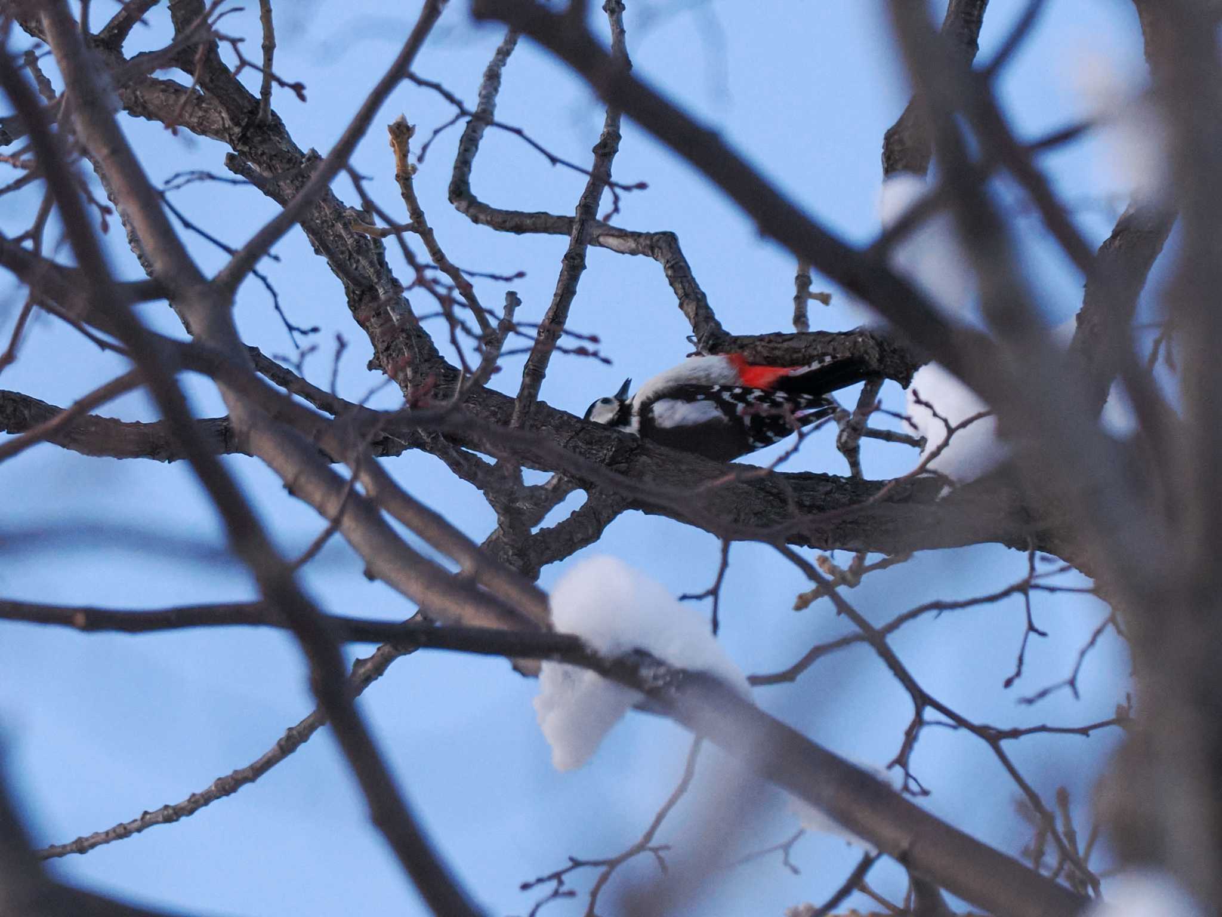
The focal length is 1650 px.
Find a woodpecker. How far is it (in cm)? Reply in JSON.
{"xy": [727, 402], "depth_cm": 121.3}
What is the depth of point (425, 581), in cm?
65.7
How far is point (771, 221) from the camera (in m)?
0.558
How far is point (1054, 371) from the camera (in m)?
0.529
